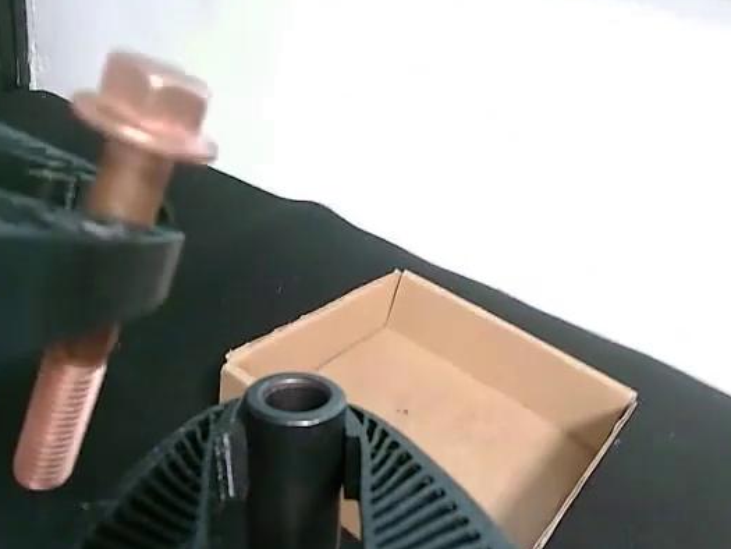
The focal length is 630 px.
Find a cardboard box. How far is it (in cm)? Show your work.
Position in the image: (518, 418)
Edges: (292, 323), (587, 476)
Size in pixels = √((587 − 292)² + (476 − 323)²) = 332 px
True size ≈ 17.8 cm
Depth = focal length × true size / size in pixels = 630 × 17.8 / 332 = 33.8 cm
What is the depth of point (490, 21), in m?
0.425
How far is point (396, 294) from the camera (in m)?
0.410
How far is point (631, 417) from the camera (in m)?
0.401
